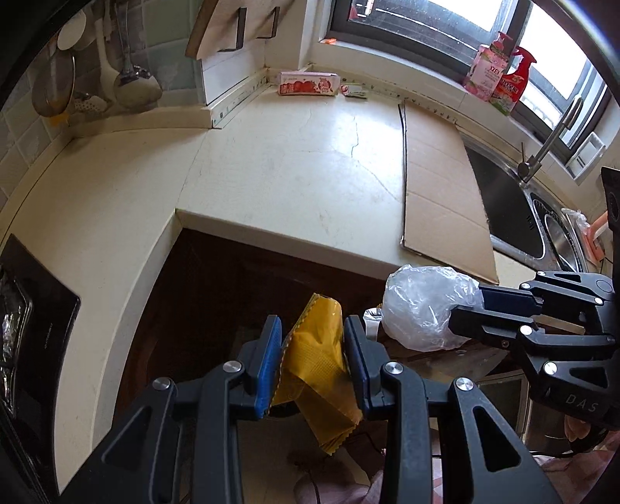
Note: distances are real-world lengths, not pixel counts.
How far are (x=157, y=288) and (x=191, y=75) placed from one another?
0.338 meters

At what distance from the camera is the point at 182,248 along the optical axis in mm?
327

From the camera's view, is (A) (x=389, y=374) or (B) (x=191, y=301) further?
(B) (x=191, y=301)

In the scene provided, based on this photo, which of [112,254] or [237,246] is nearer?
[112,254]

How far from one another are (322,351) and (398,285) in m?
0.059

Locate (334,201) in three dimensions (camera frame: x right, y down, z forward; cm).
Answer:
(3.2, -7.6, 28.8)

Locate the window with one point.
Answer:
(445, 27)

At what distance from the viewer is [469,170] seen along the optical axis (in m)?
0.380

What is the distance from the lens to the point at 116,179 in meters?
0.275

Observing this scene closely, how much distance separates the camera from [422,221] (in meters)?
0.285

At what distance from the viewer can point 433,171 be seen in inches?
13.54

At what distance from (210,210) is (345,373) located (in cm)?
24.2

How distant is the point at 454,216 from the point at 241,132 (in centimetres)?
36.1

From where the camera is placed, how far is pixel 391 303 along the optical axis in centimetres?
11.7

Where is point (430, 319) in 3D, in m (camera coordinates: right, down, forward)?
(0.062, 0.029, 0.108)

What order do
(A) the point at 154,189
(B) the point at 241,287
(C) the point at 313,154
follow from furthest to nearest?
(B) the point at 241,287
(C) the point at 313,154
(A) the point at 154,189

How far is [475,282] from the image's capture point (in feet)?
0.382

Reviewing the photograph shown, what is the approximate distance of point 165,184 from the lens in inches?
10.85
